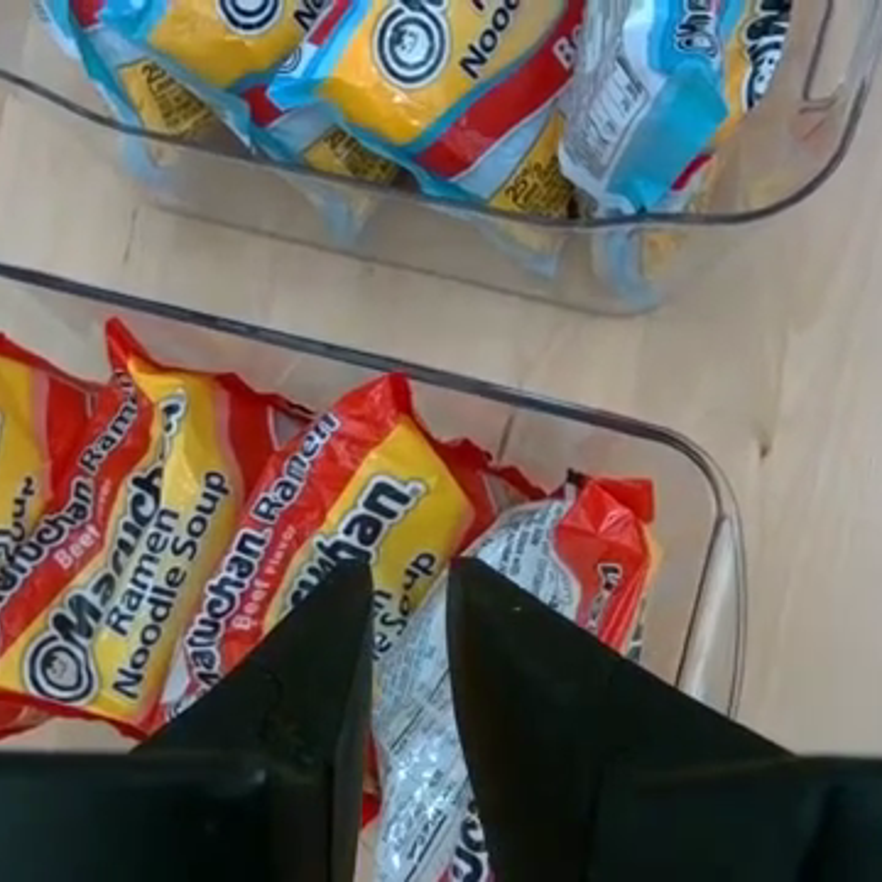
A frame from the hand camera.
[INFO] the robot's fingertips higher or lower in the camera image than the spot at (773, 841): Higher
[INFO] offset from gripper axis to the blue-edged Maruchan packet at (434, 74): Right 0.8 inches, then up 3.2 inches
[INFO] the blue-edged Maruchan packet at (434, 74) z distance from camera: 9.4 inches
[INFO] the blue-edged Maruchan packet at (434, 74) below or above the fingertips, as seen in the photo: Above
